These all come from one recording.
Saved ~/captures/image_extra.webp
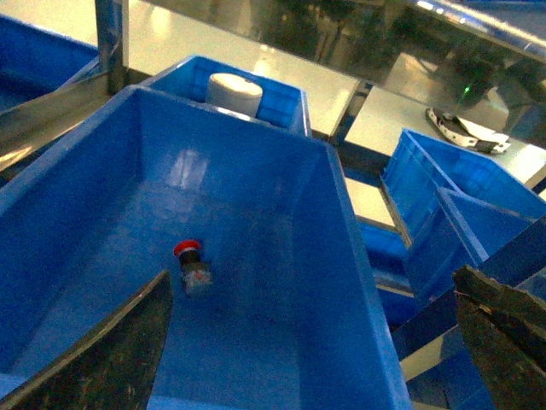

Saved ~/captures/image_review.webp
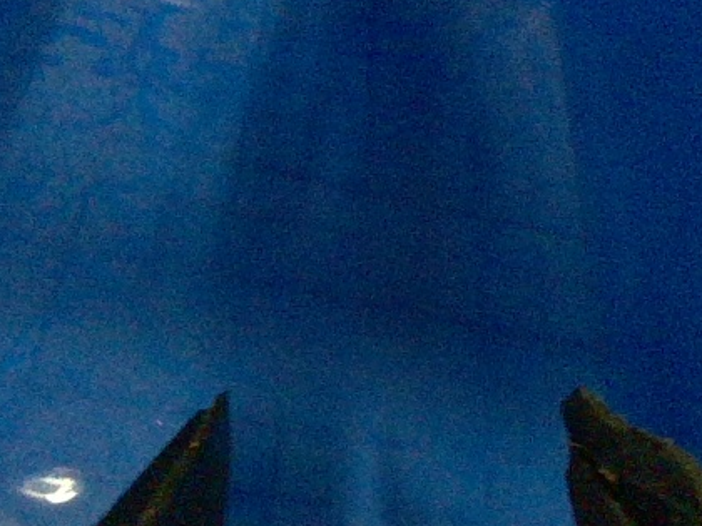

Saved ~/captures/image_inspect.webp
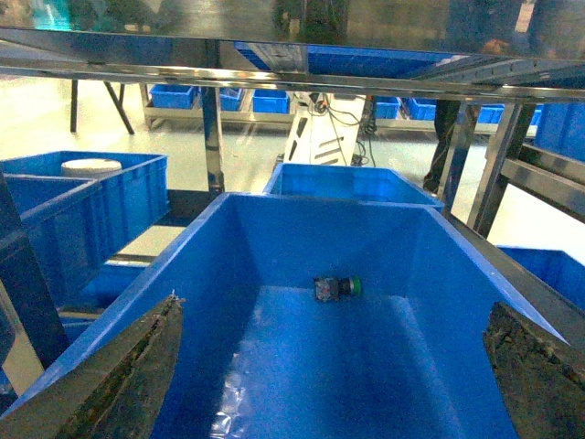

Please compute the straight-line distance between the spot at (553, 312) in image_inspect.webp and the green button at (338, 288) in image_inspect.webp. 336 mm.
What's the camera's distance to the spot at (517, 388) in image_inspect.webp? 85 mm.
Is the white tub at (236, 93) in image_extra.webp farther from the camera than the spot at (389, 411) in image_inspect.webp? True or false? True.
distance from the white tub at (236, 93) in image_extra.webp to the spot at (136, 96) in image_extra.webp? 363 mm.
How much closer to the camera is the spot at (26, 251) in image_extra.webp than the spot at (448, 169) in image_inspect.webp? 665 mm.
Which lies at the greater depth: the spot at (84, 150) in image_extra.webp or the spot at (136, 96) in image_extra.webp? The spot at (136, 96) in image_extra.webp.
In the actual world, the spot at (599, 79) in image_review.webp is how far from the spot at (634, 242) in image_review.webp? 113 mm.
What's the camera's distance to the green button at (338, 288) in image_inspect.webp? 620 mm.
